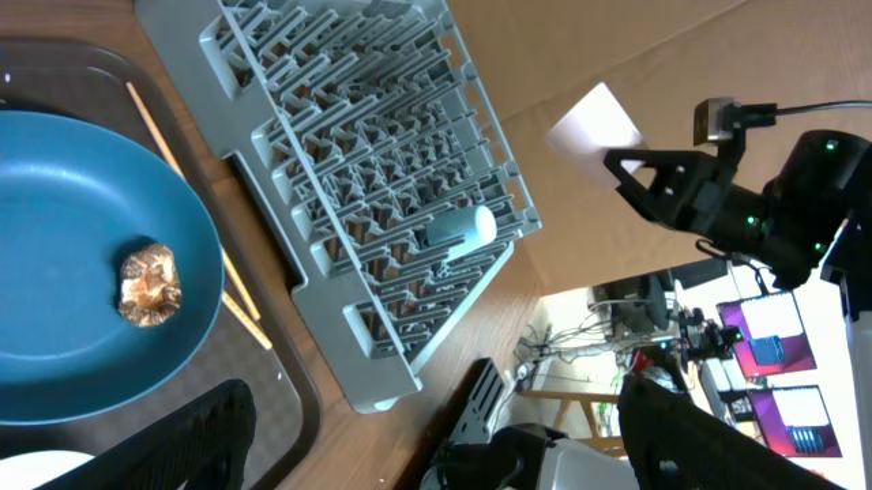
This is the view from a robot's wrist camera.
How far must the end effector move forward until its tips are level with the black tray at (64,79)? (Unit: inches) Number only.
Answer: 12
Give the horizontal offset in the image from the fingertips to the black tray. (Unit: inches) Number only. Positive means left.
Answer: +12
